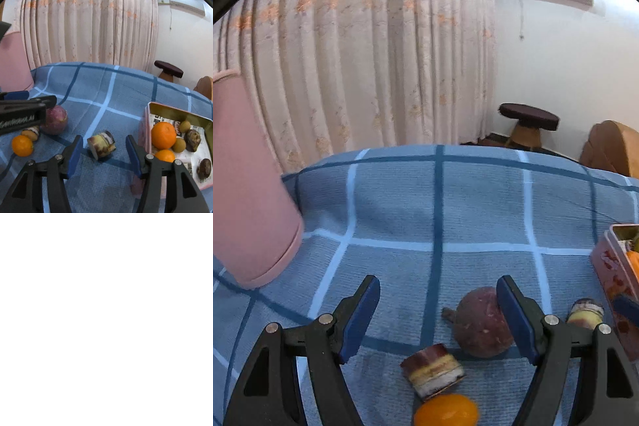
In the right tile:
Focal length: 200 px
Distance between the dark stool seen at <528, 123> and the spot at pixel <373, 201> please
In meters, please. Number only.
1.89
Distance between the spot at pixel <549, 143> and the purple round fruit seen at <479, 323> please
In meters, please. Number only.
2.57
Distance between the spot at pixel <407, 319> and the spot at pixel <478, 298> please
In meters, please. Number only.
0.07
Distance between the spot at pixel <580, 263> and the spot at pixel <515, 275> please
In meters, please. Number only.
0.09
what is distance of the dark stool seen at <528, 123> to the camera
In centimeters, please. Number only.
159
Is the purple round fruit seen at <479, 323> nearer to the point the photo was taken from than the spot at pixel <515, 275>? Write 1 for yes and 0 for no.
1
